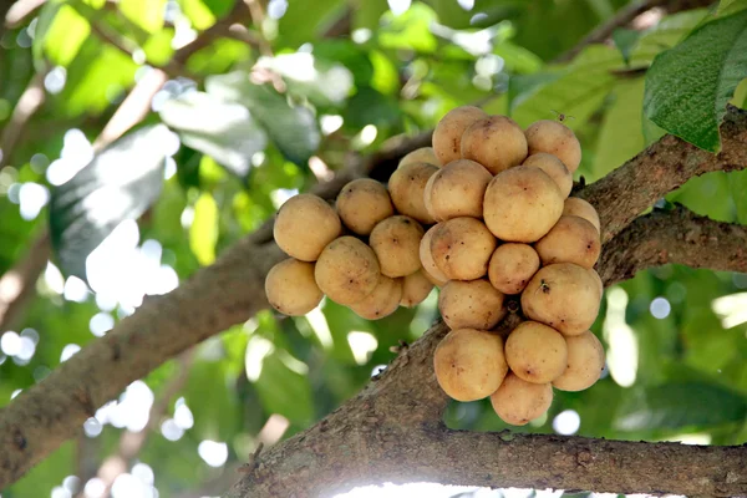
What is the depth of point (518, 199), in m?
0.78
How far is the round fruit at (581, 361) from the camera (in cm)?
78.5
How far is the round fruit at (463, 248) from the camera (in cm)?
78.7
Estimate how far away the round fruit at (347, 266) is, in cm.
84.0
